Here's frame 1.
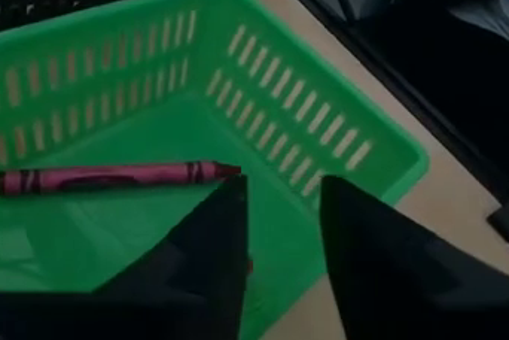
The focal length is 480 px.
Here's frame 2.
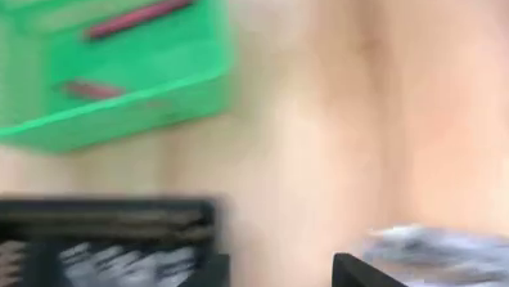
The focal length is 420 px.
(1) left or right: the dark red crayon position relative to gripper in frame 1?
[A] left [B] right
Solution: [A]
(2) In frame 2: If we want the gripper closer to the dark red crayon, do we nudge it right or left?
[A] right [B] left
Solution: [B]
